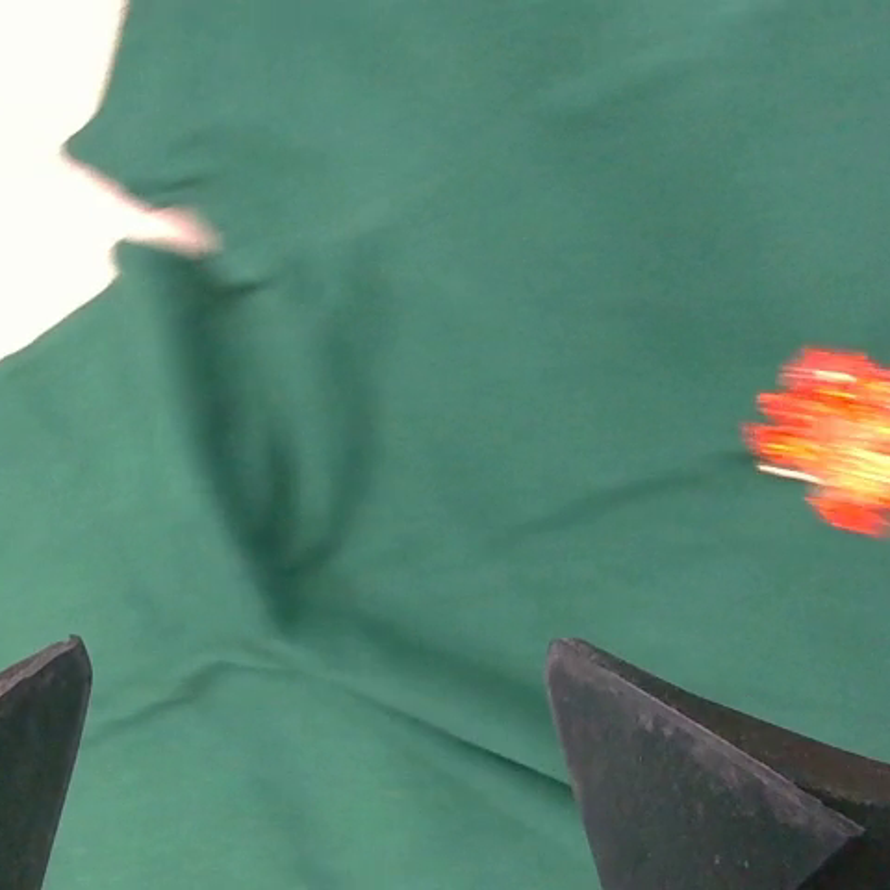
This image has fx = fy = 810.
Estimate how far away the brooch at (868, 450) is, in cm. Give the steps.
Real size ≈ 4.2 cm
Edges: (861, 533), (877, 363)
Apparent size = sqrt((877 - 861)^2 + (533 - 363)^2) = 171 px
Depth = focal length * real size / apparent size = 810 * 4.2 / 171 = 19.9 cm
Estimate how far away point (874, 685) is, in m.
0.201
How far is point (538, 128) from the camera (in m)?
0.226
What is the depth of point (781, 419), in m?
0.207
